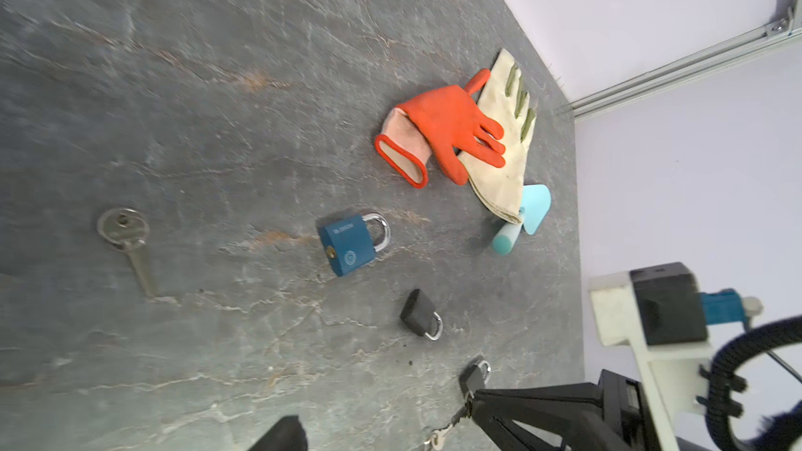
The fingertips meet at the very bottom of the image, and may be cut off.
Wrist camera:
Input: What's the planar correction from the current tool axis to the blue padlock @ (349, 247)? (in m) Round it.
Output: left: 0.06 meters; down: 0.02 meters
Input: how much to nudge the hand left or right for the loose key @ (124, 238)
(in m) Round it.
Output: left: 0.15 meters
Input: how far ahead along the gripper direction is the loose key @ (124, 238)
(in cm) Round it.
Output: 9 centimeters
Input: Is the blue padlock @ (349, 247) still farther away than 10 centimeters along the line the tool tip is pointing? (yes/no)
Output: yes
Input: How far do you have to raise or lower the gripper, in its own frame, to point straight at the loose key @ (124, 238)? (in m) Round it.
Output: up: 0.02 meters
